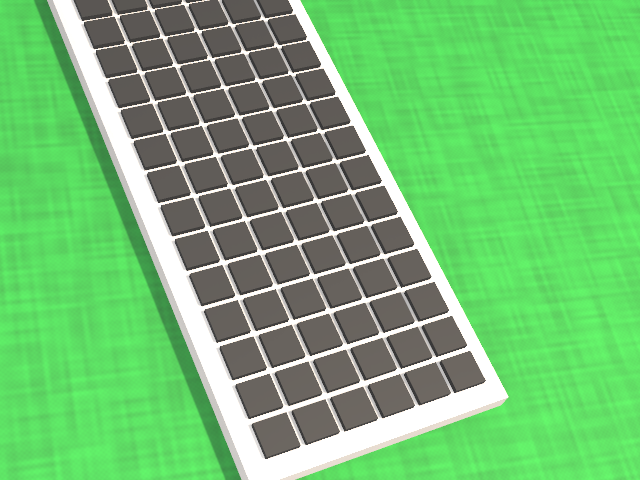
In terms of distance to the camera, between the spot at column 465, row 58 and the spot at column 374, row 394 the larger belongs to the spot at column 465, row 58.
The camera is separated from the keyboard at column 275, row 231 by 53.1 cm.
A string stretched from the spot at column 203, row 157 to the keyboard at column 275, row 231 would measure 5.3 cm.
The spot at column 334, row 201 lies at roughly 54.8 cm from the camera.
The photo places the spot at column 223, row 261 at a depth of 52.0 cm.
